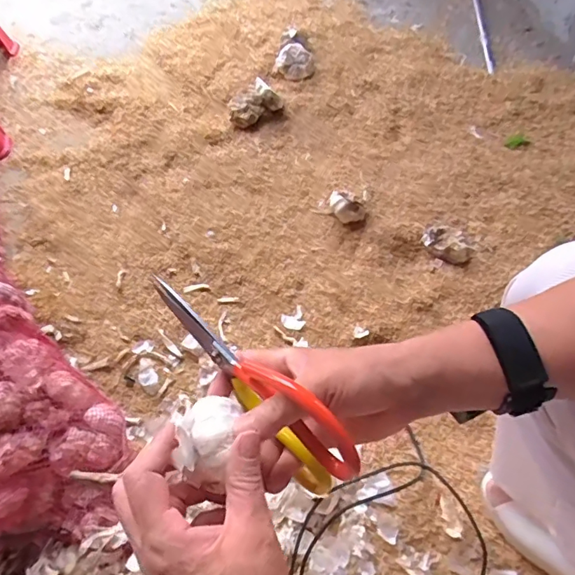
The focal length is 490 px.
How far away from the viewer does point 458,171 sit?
0.943m

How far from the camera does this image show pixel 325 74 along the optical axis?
107.0 cm

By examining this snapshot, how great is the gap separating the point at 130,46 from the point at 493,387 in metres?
1.182

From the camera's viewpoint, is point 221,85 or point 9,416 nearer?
point 9,416

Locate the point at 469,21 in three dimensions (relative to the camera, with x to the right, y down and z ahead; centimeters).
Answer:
(43.6, -63.6, 117.0)

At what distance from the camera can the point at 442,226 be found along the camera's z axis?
0.868m

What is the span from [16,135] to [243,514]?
1.086 metres

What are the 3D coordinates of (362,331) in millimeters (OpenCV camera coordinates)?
(118, 70, 769)

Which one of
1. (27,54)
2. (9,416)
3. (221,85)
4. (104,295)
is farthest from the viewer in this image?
(27,54)

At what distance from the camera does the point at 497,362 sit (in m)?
0.314

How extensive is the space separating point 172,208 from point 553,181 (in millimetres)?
719

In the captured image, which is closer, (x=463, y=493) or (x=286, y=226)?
(x=463, y=493)

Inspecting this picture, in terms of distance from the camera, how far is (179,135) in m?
0.995

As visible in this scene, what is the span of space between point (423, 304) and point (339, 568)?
0.403m

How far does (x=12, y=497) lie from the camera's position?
61.2 cm

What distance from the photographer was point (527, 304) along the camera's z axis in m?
0.329

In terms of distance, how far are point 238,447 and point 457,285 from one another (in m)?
0.606

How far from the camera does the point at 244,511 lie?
278 millimetres

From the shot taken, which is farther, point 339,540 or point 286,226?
point 286,226

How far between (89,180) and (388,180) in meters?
0.589

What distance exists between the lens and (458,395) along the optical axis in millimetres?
321

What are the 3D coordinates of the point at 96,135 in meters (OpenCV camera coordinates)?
(-0.408, -0.325, 1.042)

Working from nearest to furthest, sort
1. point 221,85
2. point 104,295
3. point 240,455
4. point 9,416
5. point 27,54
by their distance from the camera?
1. point 240,455
2. point 9,416
3. point 104,295
4. point 221,85
5. point 27,54
